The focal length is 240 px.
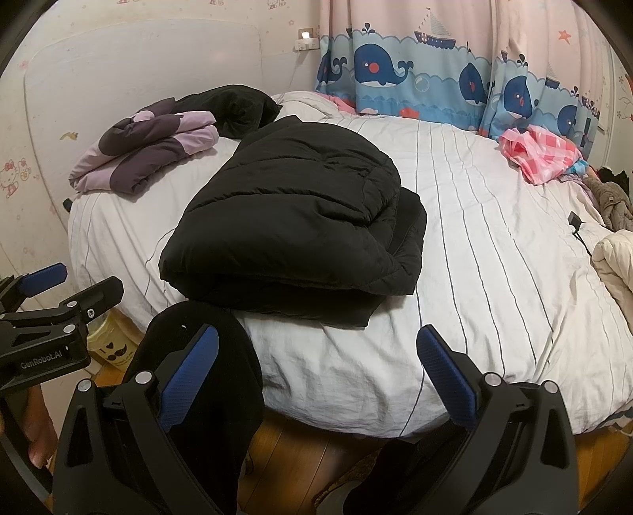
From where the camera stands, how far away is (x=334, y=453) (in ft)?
1.57

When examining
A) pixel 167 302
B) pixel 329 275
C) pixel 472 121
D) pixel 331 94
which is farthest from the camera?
pixel 331 94

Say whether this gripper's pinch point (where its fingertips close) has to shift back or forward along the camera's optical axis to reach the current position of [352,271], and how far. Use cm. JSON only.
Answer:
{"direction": "forward", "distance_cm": 7.6}

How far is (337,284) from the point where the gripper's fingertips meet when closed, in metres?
0.09

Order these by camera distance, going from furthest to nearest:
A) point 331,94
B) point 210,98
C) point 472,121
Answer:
point 331,94
point 472,121
point 210,98

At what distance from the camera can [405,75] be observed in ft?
2.85

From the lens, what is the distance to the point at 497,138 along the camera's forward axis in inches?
29.91

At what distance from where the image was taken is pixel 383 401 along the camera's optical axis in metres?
0.22

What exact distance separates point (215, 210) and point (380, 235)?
0.17 meters

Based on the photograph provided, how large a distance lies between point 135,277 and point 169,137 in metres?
0.34

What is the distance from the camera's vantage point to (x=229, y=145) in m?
0.67

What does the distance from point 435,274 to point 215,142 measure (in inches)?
24.37

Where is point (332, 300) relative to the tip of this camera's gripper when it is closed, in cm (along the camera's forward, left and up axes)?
(12.1, -1.5, -0.8)

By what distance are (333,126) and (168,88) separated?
86.7cm

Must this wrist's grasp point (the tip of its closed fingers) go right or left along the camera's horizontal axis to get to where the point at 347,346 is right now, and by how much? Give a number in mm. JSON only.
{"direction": "right", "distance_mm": 32}

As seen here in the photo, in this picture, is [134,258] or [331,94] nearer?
[134,258]

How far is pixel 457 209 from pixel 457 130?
652 mm

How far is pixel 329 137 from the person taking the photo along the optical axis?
334 mm

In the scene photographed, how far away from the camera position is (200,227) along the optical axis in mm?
209

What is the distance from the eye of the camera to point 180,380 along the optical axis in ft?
0.23

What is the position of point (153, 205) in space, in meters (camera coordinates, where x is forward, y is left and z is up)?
(0.410, 0.337, 0.109)

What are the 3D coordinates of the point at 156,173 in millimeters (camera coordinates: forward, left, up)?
(452, 373, 197)

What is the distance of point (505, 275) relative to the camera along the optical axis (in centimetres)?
30.3

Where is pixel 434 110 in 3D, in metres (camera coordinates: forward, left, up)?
(0.925, -0.573, 0.719)

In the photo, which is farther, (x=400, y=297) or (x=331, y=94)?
(x=331, y=94)

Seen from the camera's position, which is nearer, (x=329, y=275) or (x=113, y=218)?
(x=329, y=275)

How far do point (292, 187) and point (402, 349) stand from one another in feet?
0.66
